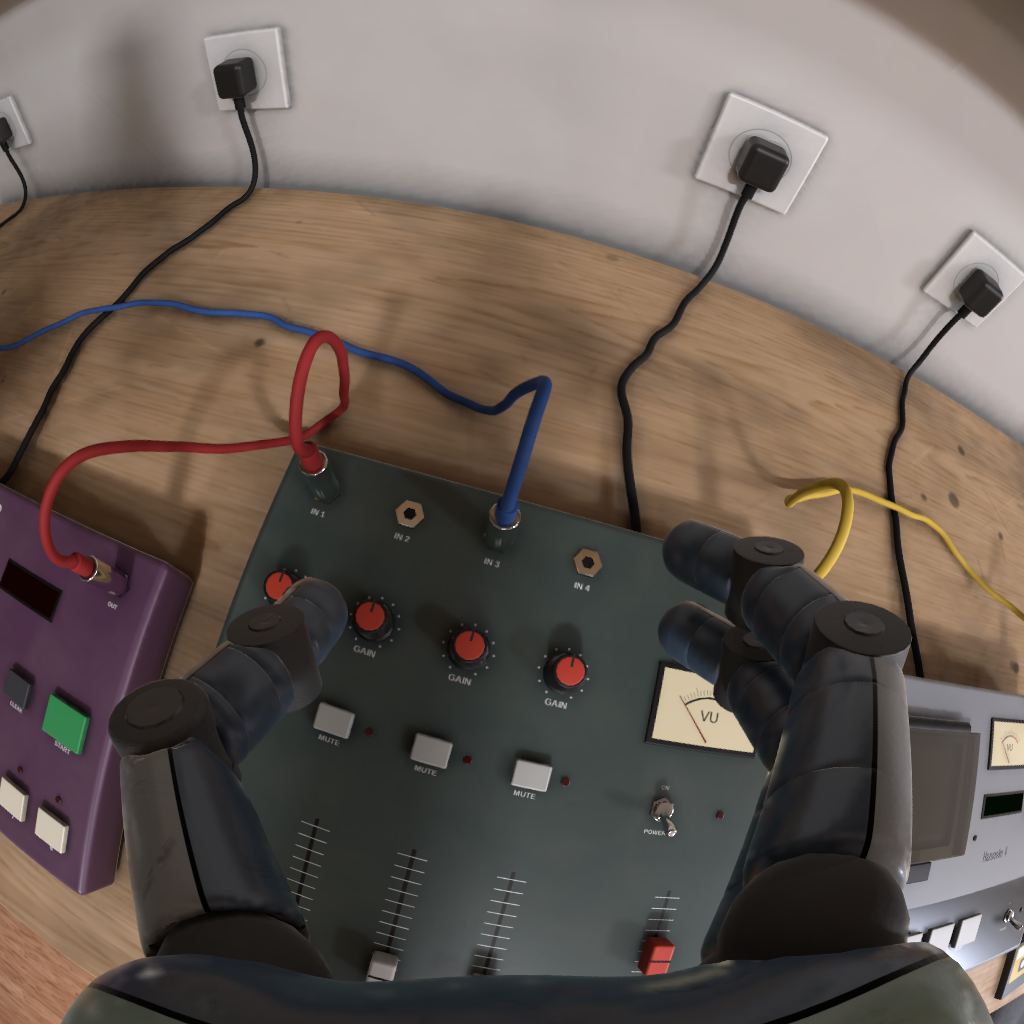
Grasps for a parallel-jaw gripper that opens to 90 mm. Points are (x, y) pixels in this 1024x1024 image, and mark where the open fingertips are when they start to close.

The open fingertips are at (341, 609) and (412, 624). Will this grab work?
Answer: Yes

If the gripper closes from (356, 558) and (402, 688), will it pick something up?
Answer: Yes

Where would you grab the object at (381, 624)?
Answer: [[341, 654], [408, 593]]

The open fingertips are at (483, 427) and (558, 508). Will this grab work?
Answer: Yes

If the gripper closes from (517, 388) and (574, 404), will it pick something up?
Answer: No

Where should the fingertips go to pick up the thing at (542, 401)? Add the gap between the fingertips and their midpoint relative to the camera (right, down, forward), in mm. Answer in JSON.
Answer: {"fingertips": [[489, 447], [556, 468]], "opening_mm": 28, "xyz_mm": [4, -22, 204]}

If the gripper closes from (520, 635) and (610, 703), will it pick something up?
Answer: Yes

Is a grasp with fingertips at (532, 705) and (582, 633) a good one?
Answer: Yes

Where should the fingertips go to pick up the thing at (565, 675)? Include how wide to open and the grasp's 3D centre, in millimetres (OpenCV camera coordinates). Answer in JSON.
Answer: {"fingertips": [[546, 633], [579, 712]], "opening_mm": 39, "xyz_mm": [22, 71, 218]}

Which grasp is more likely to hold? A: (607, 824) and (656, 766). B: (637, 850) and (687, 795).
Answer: B

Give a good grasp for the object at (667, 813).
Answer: [[638, 808], [689, 823]]

